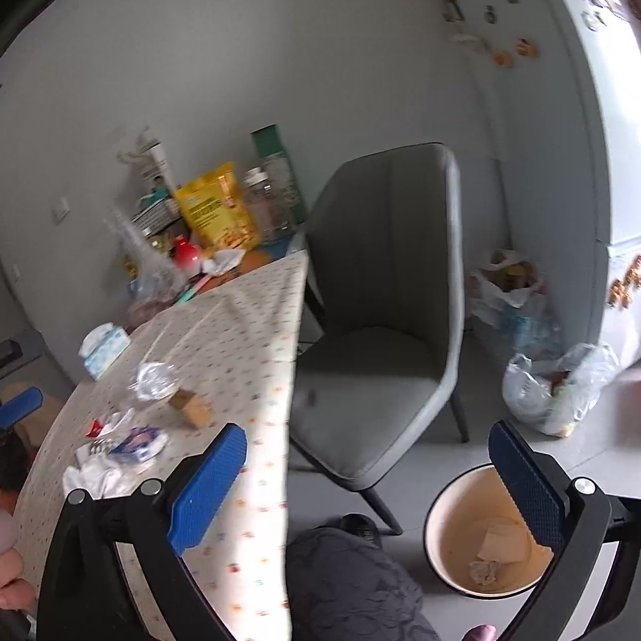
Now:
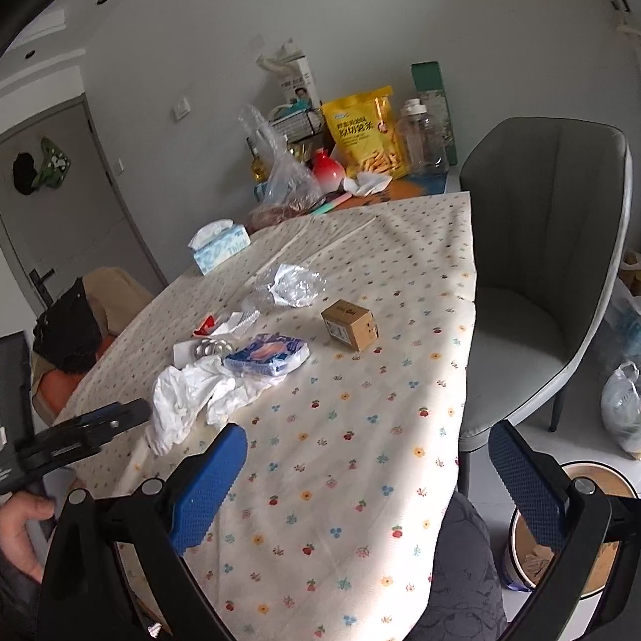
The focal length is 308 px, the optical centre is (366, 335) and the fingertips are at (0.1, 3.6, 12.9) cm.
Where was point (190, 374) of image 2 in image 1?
[88, 471]
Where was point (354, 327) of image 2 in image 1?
[187, 410]
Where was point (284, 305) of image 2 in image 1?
[148, 400]
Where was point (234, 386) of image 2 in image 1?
[120, 475]
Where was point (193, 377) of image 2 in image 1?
[91, 473]
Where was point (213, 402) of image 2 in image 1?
[108, 490]
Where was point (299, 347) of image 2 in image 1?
[158, 434]
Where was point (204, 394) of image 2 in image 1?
[101, 486]
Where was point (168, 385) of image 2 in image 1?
[71, 482]
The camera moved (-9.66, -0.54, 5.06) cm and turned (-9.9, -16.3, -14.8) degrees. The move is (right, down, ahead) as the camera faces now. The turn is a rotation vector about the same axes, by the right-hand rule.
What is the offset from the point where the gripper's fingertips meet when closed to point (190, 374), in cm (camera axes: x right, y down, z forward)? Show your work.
Same point in image 1: (88, 471)
Lens distortion: too large to triangulate
Estimated depth ≈ 25.4 cm
Right of the camera ≈ -16.6 cm
Down from the camera ≈ 3.7 cm
Offset = (right, down, depth) − fingertips = (-16.6, 3.7, 25.4) − (0.1, 3.6, 12.9) = (-16.7, 0.1, 12.5) cm
If I closed now, would that point be between the fingertips? no
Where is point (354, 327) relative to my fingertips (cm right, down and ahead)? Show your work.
Same point in image 1: (187, 410)
Lens distortion: too large to triangulate
Estimated depth ≈ 26.6 cm
Right of the camera = (x − centre x) × depth ÷ focal length = (354 − 366) × 26.6 ÷ 308 = -1.0 cm
Down from the camera = (y − centre y) × depth ÷ focal length = (327 − 335) × 26.6 ÷ 308 = -0.7 cm
Offset = (right, down, depth) − fingertips = (-1.0, -0.7, 26.6) − (0.1, 3.6, 12.9) = (-1.1, -4.3, 13.7) cm
If I closed now, would that point be between the fingertips? no
